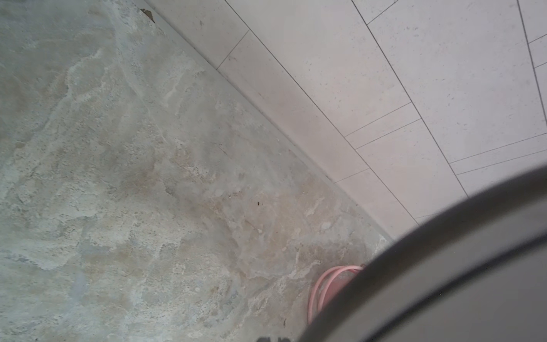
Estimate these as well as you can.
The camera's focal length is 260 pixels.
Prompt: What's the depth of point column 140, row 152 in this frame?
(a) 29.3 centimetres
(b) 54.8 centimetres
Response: a

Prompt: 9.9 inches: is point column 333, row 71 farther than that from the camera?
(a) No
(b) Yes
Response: b

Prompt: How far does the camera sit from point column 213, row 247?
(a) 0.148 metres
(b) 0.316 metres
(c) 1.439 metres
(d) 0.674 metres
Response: b

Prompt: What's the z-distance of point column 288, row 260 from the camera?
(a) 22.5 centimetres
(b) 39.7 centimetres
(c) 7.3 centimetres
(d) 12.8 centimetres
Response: b

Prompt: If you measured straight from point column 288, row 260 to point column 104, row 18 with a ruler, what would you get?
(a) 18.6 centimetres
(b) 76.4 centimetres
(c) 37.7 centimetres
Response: c

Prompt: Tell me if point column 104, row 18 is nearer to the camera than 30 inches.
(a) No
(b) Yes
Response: b

